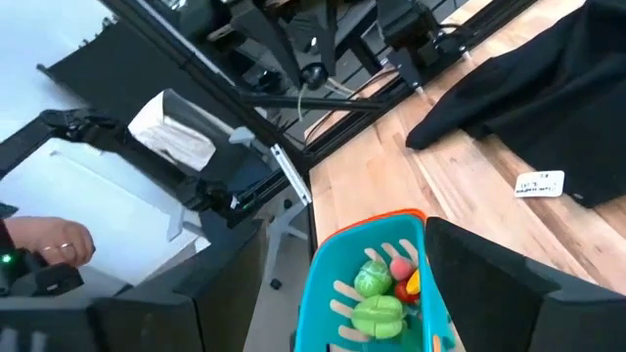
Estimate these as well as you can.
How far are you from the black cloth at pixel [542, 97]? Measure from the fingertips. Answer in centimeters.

About 43.2 centimeters.

